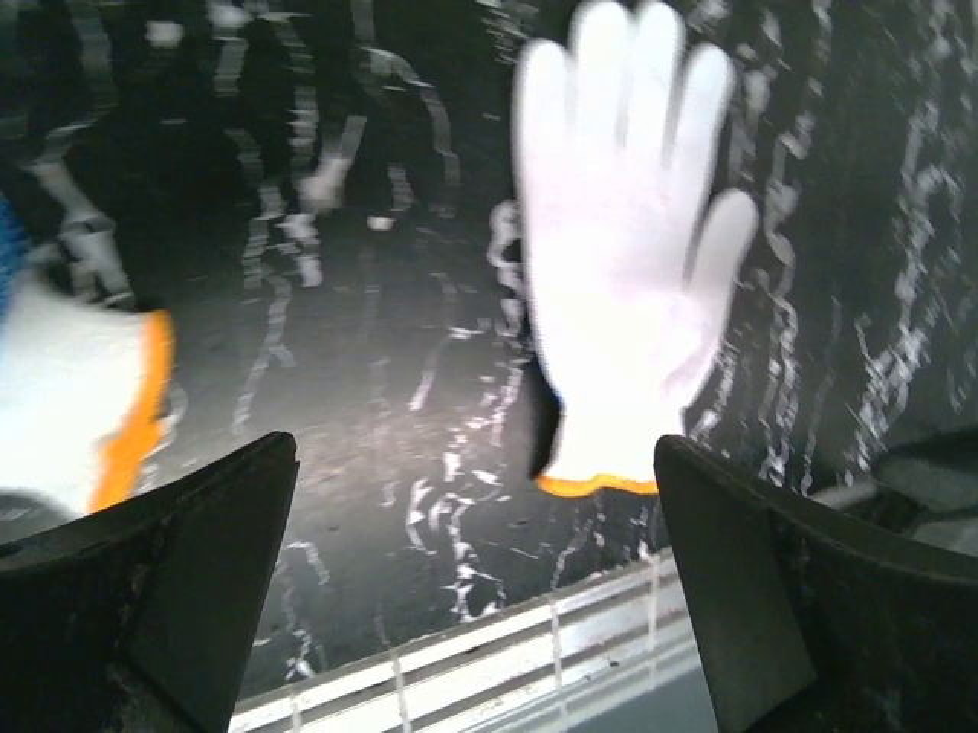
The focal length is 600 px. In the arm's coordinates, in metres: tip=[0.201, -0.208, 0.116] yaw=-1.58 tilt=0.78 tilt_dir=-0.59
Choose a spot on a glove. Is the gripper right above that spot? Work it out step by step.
Glove: pixel (630, 275)
Spot straight below the gripper: (349, 362)
Offset right in the image ≈ 0.139 m
Offset up in the image ≈ 0.030 m
Image right, in the arm's axes = (cos(yaw), sin(yaw)) = (cos(-1.58), sin(-1.58)) = (-0.009, -1.000)
Image up, in the arm's axes = (-sin(yaw), cos(yaw)) = (1.000, -0.009)
Move = offset right × image right + offset up × image up = 0.139 × (-0.009, -1.000) + 0.030 × (1.000, -0.009) = (0.029, -0.139) m
Target = tip + move = (0.201, -0.208) + (0.029, -0.139) = (0.230, -0.347) m
Length of the move = √(0.029² + (-0.139)²) = 0.142 m
Lined up (within 0.02 m)? 0.142 ≥ 0.02, so no
